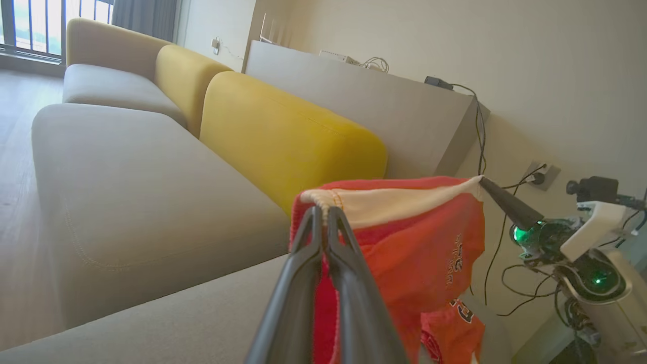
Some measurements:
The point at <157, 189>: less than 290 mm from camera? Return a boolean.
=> False
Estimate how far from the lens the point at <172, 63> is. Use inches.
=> Around 72 in
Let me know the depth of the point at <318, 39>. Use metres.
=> Around 1.59 m
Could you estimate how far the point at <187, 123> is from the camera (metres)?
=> Around 1.60 m
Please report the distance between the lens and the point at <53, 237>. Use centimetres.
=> Around 50 cm
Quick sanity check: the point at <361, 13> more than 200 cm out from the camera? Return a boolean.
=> False
